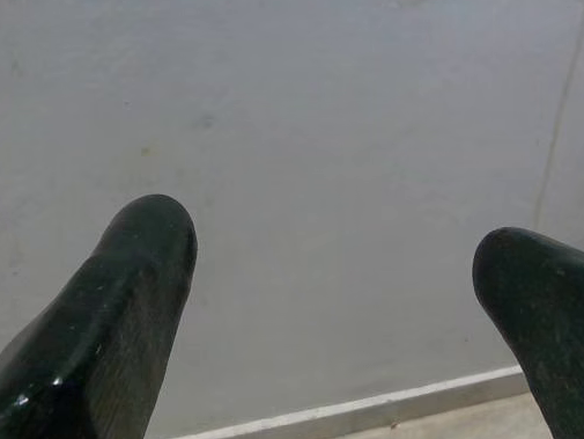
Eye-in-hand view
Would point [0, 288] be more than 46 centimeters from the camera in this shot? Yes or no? Yes.
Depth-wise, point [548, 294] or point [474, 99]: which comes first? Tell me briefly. Point [548, 294] is nearer the lens.
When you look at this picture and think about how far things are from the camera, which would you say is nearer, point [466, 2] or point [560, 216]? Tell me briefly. The nearer one is point [466, 2].
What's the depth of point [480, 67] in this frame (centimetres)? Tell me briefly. The camera is 57.7 centimeters from point [480, 67].
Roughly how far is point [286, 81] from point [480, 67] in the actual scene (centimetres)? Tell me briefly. Estimated: 24.7 centimeters.
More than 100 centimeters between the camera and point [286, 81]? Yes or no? No.
